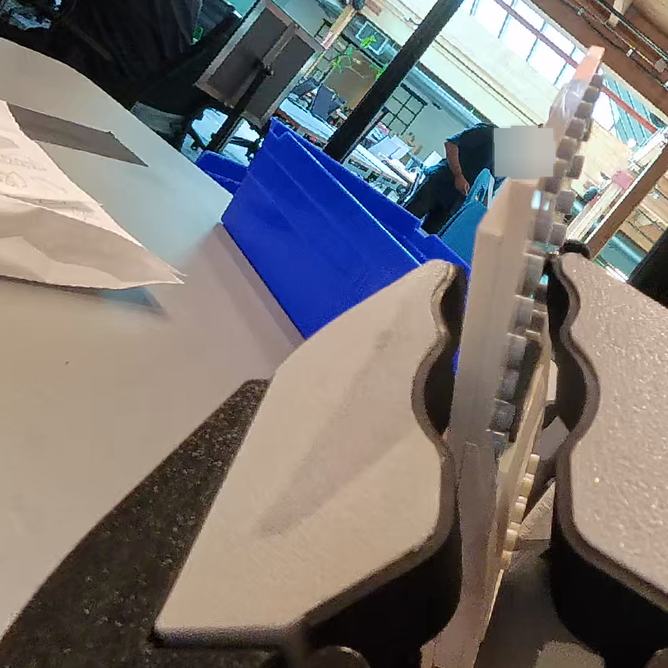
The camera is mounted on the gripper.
The depth of the plate at [502, 337] is one hundred eight millimetres.
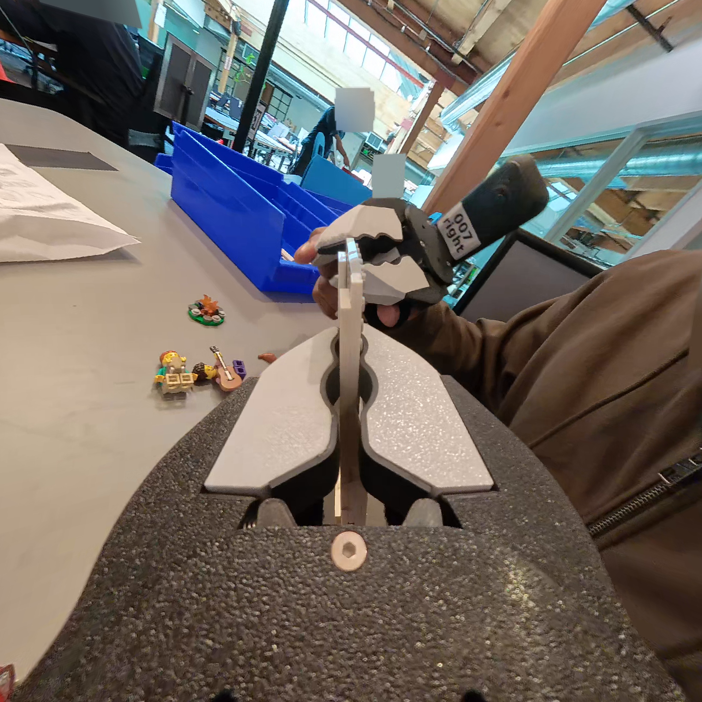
The depth of the brick plate at [350, 304] is eighty-eight millimetres.
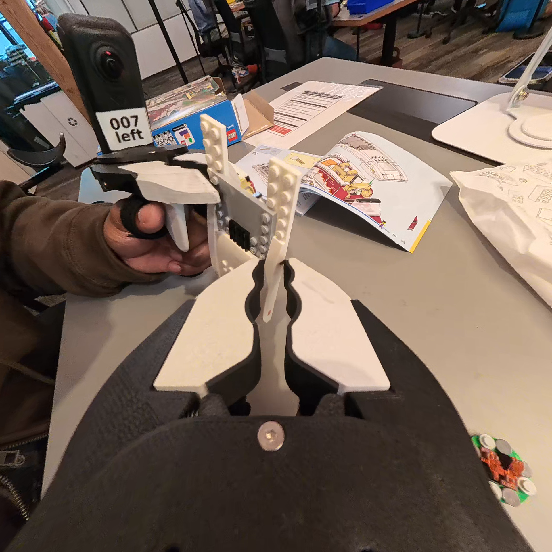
The depth of the table at [388, 298] is two hundred twenty millimetres.
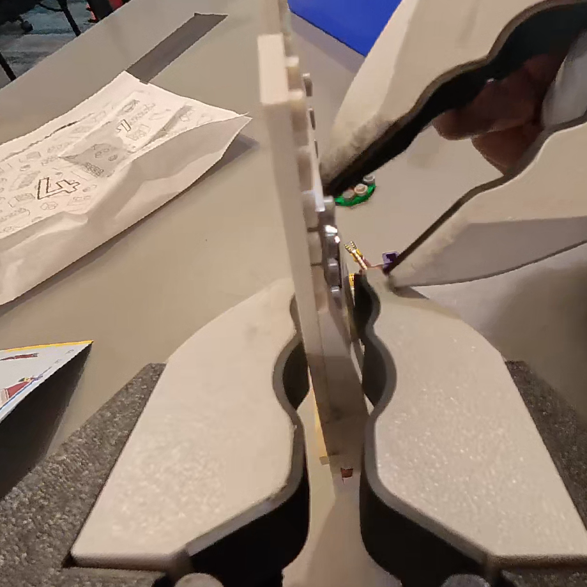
The depth of the white bag at [40, 194] is three hundred ninety-two millimetres.
